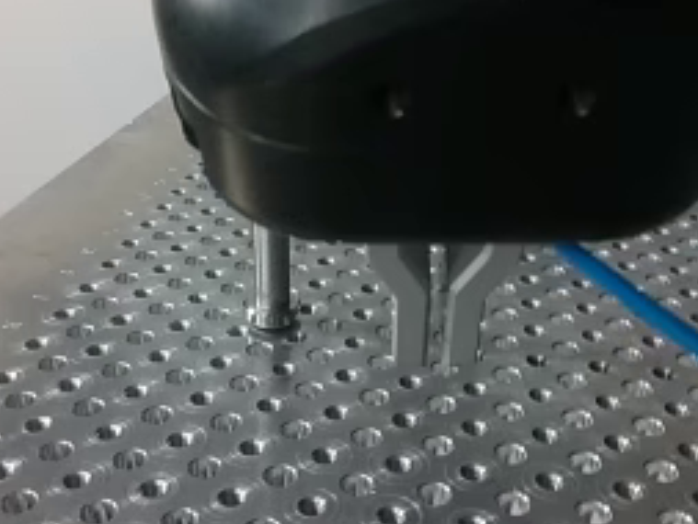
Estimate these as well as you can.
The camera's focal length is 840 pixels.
Question: Work out how far the short post at (271, 279) is from the camera's viewpoint. I need it in millimeters. Roughly is fine.
Answer: 277 millimetres

Question: Quick one: depth of point (81, 404) (millimeters)? Roughly is fine.
Answer: 244 millimetres

Question: Estimate the distance between the camera and point (139, 326). I need it in millimeters. Roughly is fine.
Answer: 282 millimetres

Question: distance from camera to point (652, 390) (millimeters)? Roughly is fine.
Answer: 257 millimetres

